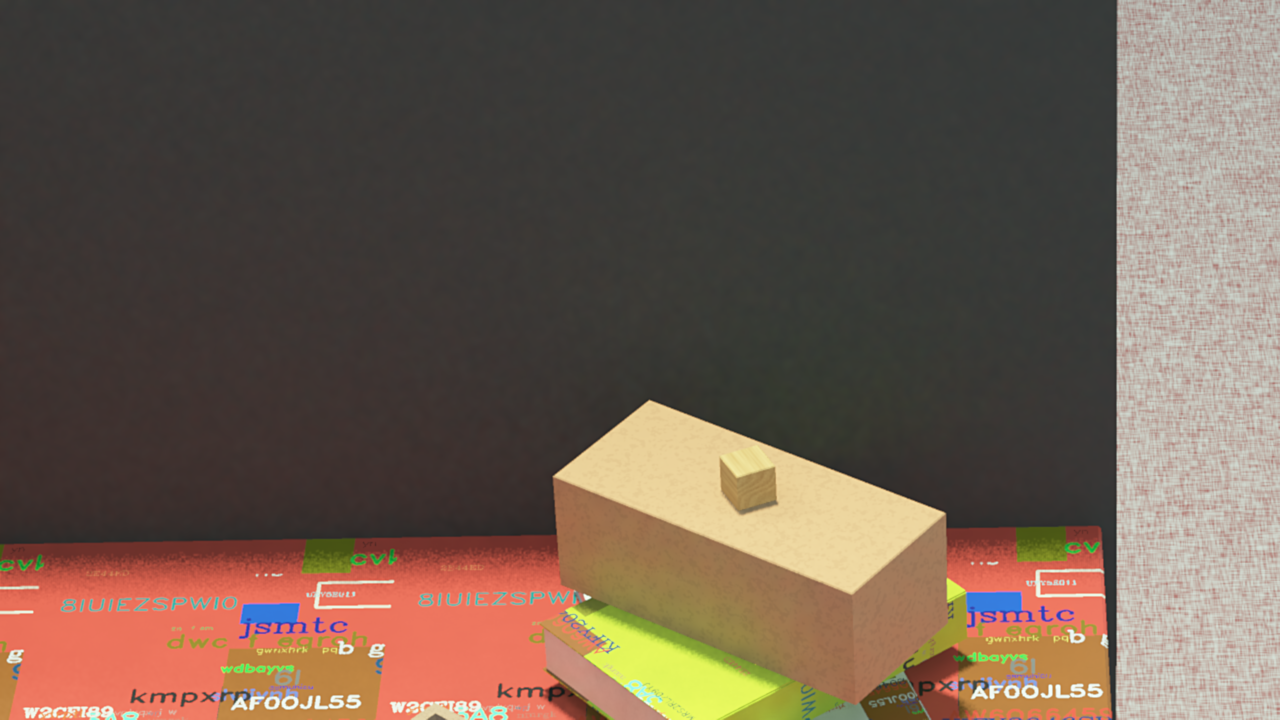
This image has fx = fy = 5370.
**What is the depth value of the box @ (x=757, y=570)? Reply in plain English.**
By my estimate, the box @ (x=757, y=570) is 3.18 m from the camera.

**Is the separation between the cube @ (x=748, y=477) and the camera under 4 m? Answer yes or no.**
yes

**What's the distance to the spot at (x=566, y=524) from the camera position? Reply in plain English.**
By my estimate, the spot at (x=566, y=524) is 3.27 m from the camera.

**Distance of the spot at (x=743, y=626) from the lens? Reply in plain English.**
From where the picture was taken, the spot at (x=743, y=626) is about 3.21 m away.

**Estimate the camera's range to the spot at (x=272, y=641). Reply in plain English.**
The camera's distance to the spot at (x=272, y=641) comes out to 3.35 m.

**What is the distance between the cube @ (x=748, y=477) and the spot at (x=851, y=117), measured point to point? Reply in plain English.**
The 3D distance between the cube @ (x=748, y=477) and the spot at (x=851, y=117) comes to 0.23 m.

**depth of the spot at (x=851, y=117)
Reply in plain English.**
The camera sees the spot at (x=851, y=117) at a depth of 3.25 m.

